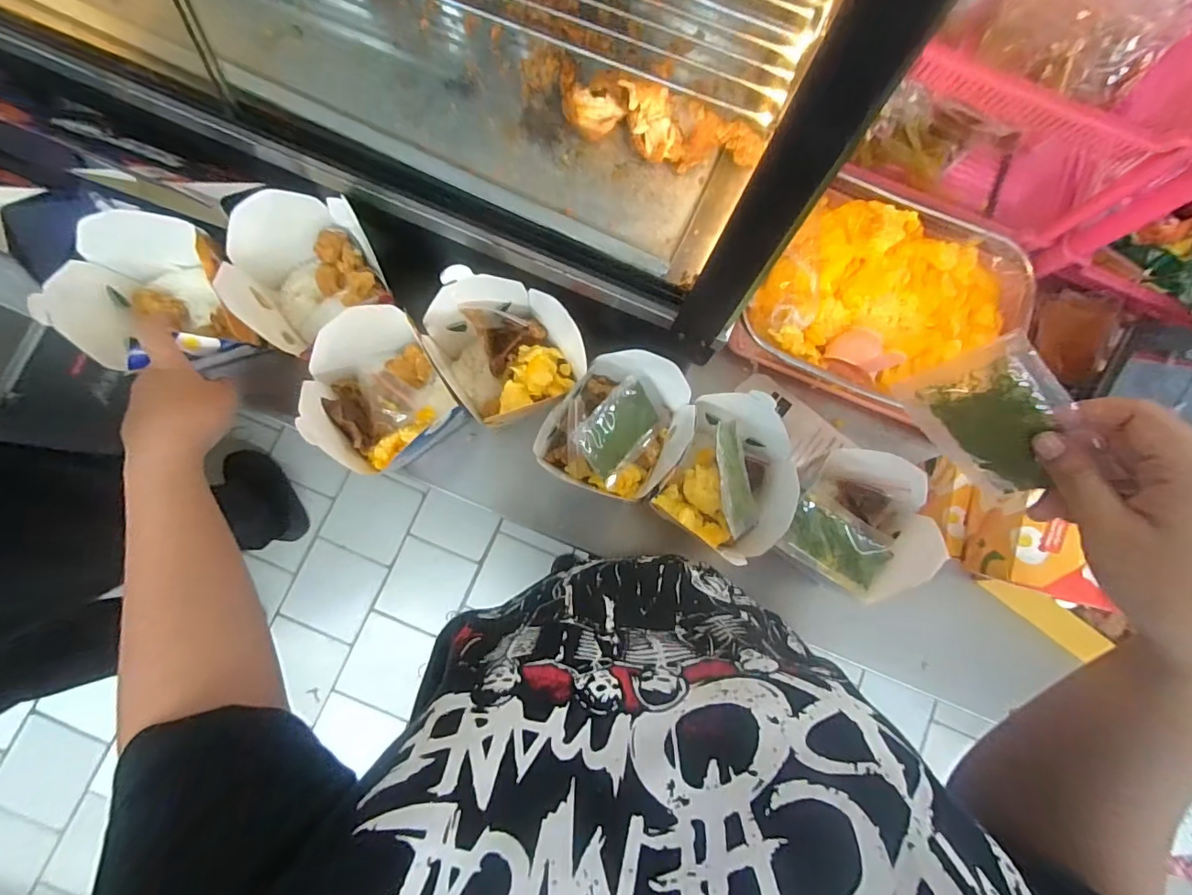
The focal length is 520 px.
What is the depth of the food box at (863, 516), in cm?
47.6
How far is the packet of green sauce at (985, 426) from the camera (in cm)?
28.7
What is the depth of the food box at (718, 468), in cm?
47.3
